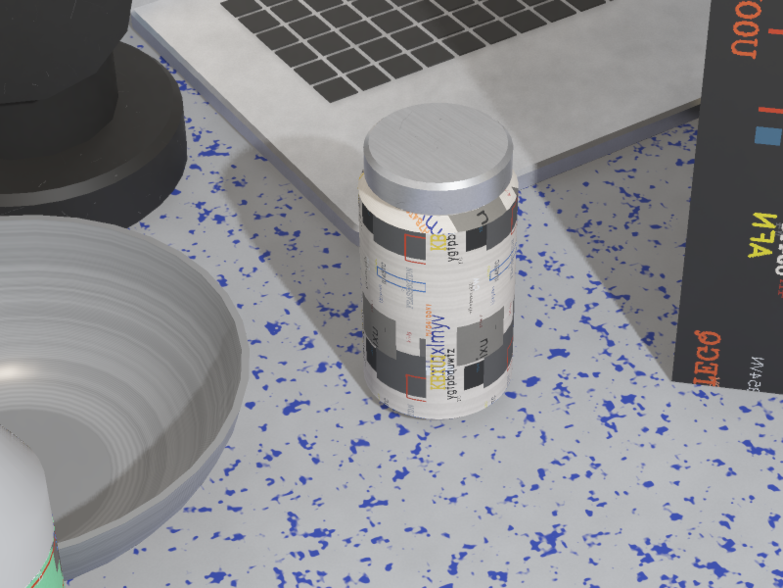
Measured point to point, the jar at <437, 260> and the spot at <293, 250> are 6.3 in apart.
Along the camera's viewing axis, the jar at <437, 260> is 28.9 in out.
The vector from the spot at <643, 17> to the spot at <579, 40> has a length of 1.6 in.
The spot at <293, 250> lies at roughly 34.7 in from the camera.
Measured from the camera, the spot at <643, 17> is 39.7 in away.
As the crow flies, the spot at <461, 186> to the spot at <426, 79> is 10.1 in.
